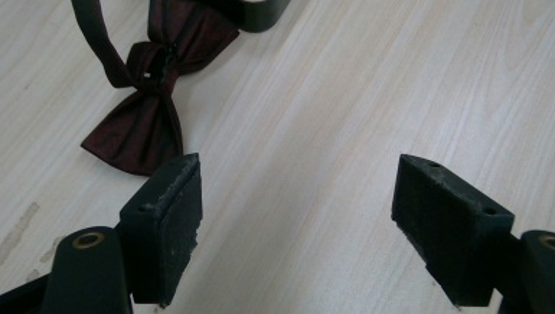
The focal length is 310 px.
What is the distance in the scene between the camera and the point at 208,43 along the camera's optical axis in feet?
0.669

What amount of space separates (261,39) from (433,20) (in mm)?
125

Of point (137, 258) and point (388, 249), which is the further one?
point (388, 249)

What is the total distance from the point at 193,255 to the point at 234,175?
2.07 inches

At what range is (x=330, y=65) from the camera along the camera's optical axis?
21.3 centimetres

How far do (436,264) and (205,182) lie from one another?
0.139m

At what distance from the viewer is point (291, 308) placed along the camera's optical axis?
17.6 centimetres

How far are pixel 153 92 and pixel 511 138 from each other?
0.228 metres

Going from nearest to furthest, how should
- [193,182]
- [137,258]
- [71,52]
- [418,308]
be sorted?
[137,258], [193,182], [418,308], [71,52]

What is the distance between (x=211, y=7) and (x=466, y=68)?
180 millimetres

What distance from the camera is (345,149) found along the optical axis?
200 mm

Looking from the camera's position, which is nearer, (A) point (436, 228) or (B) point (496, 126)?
(A) point (436, 228)

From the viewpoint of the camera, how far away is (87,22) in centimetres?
12.6

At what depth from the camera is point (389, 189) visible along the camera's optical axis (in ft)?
0.640

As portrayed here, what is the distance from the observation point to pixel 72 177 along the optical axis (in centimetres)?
18.7

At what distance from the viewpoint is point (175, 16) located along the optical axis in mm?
202

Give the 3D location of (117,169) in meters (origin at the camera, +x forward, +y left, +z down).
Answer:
(0.189, 0.099, 0.008)

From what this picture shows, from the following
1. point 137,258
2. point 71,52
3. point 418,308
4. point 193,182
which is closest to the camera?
point 137,258

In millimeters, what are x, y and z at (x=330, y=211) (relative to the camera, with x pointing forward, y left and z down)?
(190, -32, 33)

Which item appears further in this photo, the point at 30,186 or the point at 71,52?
the point at 71,52

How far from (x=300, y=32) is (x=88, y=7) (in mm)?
135

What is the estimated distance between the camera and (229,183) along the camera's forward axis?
191 millimetres

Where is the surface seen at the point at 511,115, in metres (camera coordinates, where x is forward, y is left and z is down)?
(0.210, -0.156, -0.027)
